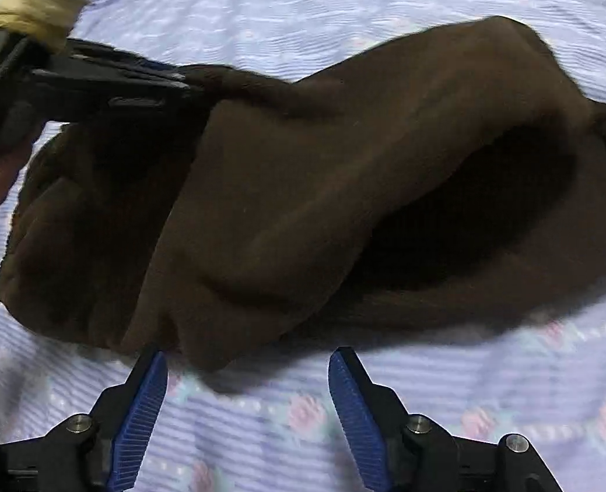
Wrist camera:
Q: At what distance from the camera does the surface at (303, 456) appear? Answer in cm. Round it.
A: I'd say 16 centimeters.
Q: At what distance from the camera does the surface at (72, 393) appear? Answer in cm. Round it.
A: I'd say 20 centimeters.
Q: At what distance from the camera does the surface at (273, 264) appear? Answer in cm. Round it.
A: I'd say 15 centimeters.
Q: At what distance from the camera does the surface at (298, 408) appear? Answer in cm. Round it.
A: I'd say 17 centimeters.
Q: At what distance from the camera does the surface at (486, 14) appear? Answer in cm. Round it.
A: I'd say 31 centimeters.
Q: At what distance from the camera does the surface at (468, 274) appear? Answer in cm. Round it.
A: I'd say 17 centimeters.
